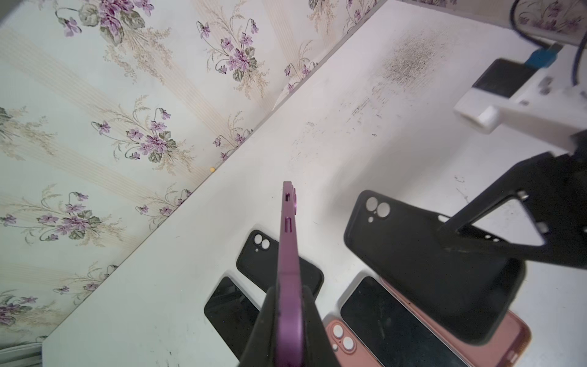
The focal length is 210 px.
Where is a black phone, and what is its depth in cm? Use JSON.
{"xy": [231, 312], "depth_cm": 34.8}
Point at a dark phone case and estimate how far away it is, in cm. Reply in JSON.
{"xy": [463, 288], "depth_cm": 16.2}
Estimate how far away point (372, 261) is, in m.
0.204
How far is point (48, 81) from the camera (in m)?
0.280
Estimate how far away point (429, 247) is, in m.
0.185
